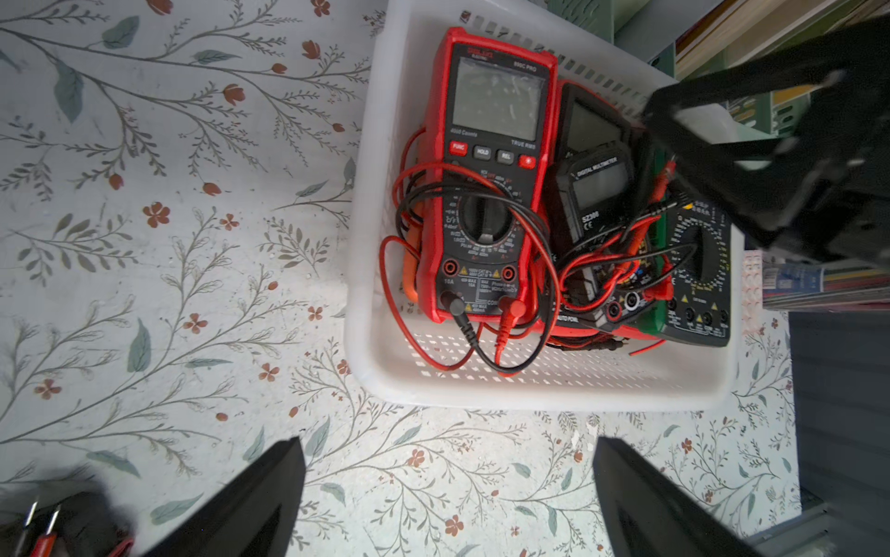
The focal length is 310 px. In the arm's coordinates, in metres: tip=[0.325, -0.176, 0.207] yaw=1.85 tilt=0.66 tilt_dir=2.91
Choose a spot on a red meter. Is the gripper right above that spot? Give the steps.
Red meter: at (492, 107)
Going straight down, the gripper lands at: (390, 388)
Error right in the picture ≈ 0.061 m
Error up in the picture ≈ 0.161 m
Picture right, in the arm's axes = (cos(yaw), sin(yaw)) = (cos(1.85), sin(1.85)) = (-0.276, 0.961)
Picture up, in the arm's axes = (-sin(yaw), cos(yaw)) = (-0.961, -0.276)
Move = error right × picture right + error up × picture up = 0.061 × (-0.276, 0.961) + 0.161 × (-0.961, -0.276) = (-0.172, 0.014) m
Target = tip + move = (0.325, -0.176) + (-0.172, 0.014) = (0.153, -0.162) m
Length of the move = √((-0.172)² + 0.014²) = 0.173 m
Lined up (within 0.02 m)? 0.173 ≥ 0.02, so no
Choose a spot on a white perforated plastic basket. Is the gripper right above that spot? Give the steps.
White perforated plastic basket: at (675, 378)
Going straight down, the gripper lands at: (390, 388)
Error right in the picture ≈ 0.275 m
Error up in the picture ≈ -0.020 m (measured parallel to the ground, though from here the point appears above the landing spot)
Picture right, in the arm's axes = (cos(yaw), sin(yaw)) = (cos(1.85), sin(1.85)) = (-0.276, 0.961)
Picture up, in the arm's axes = (-sin(yaw), cos(yaw)) = (-0.961, -0.276)
Move = error right × picture right + error up × picture up = 0.275 × (-0.276, 0.961) + (-0.020) × (-0.961, -0.276) = (-0.057, 0.270) m
Target = tip + move = (0.325, -0.176) + (-0.057, 0.270) = (0.268, 0.094) m
Length of the move = √((-0.057)² + 0.270²) = 0.276 m
Lined up (within 0.02 m)? 0.276 ≥ 0.02, so no
